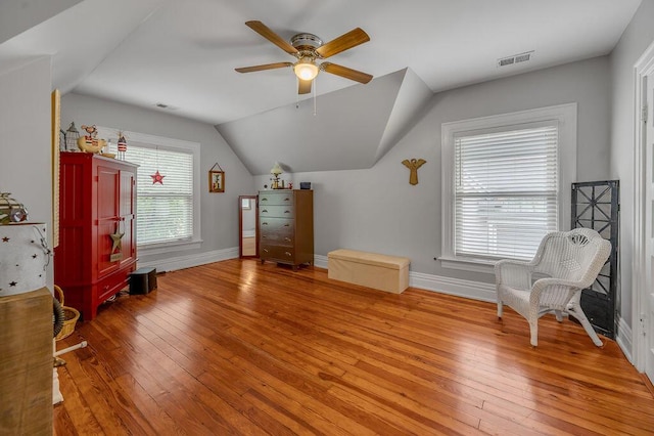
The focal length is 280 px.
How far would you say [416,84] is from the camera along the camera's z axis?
3344 mm

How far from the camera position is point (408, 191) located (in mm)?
4027

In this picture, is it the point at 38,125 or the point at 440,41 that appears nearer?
the point at 38,125

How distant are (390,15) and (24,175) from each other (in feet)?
8.72

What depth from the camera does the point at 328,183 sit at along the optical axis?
506 centimetres

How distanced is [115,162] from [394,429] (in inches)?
144

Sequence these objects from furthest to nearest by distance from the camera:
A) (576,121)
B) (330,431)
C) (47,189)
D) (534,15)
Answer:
(576,121)
(534,15)
(47,189)
(330,431)

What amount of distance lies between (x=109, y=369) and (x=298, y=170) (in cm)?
407

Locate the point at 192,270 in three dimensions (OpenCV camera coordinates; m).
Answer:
(-2.30, 0.90, 4.87)

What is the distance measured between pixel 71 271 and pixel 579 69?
546cm

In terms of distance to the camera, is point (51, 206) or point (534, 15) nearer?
point (51, 206)

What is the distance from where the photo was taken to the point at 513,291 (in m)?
2.66

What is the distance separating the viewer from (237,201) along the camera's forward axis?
232 inches

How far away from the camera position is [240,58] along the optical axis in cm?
284

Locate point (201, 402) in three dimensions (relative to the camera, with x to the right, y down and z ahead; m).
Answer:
(-0.76, 1.12, 1.72)

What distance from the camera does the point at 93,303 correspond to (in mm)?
2871

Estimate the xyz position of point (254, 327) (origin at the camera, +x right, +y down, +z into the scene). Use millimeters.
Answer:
(-698, 1054, 2752)

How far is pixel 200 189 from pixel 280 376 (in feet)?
13.6

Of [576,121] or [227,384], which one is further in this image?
[576,121]

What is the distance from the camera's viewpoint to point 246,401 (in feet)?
5.69

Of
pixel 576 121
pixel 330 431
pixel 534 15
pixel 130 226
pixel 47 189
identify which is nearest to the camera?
pixel 330 431

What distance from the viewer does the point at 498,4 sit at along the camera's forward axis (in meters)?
2.05

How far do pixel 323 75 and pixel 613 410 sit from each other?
3577 millimetres
